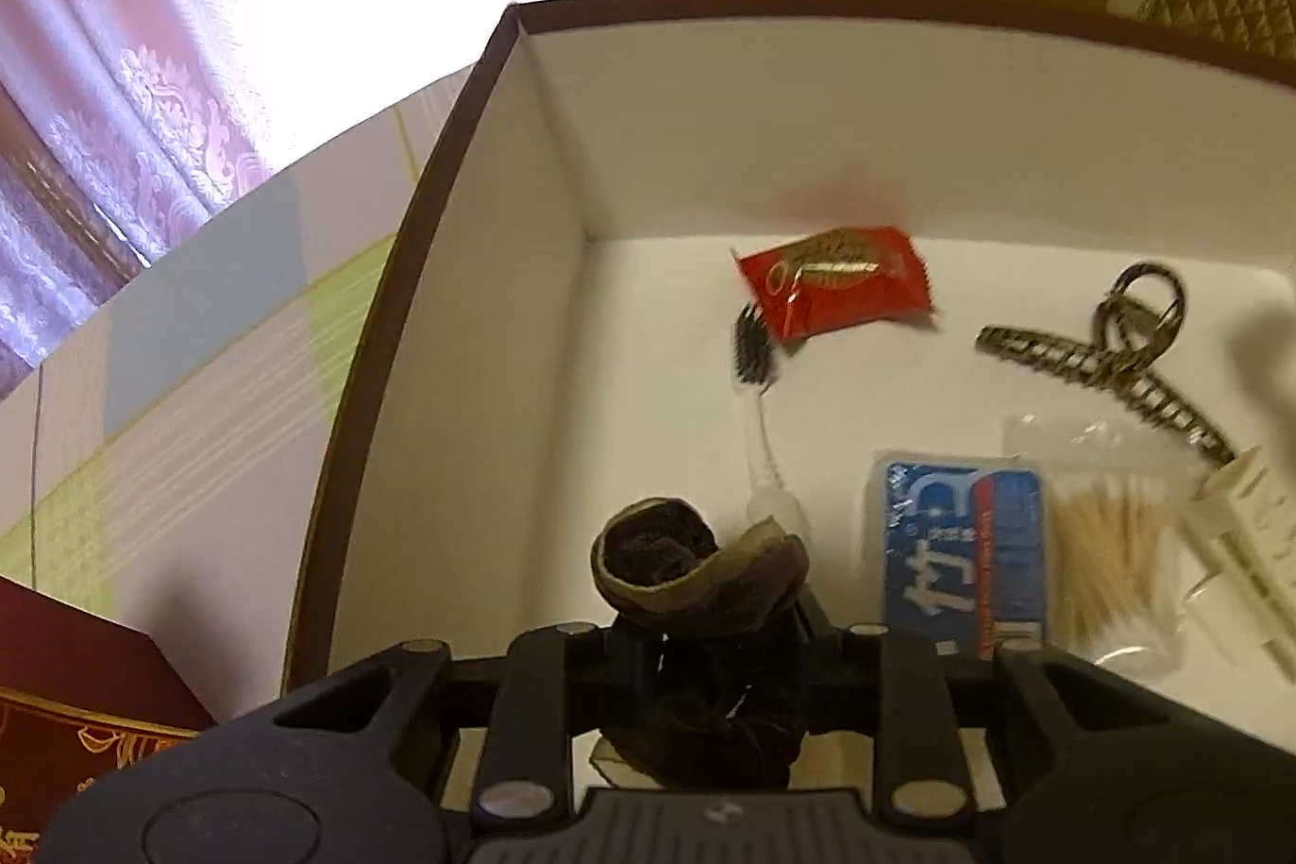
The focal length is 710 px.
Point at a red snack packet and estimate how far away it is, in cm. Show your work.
Position in the image: (835, 278)
Endpoints: (824, 232), (843, 329)
Size in pixels = sqrt((843 - 824)^2 + (329 - 232)^2) = 99 px
Actual size: about 3.6 cm
Depth = focal length * actual size / size in pixels = 710 * 3.6 / 99 = 25.8 cm
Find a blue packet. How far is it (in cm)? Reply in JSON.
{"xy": [958, 551], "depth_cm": 18.7}
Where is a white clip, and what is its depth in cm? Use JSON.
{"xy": [1280, 569], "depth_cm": 16.3}
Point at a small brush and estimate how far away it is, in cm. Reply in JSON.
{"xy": [756, 352], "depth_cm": 23.9}
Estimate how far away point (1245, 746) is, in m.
0.057
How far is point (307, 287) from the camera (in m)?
0.288
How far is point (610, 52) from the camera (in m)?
0.198
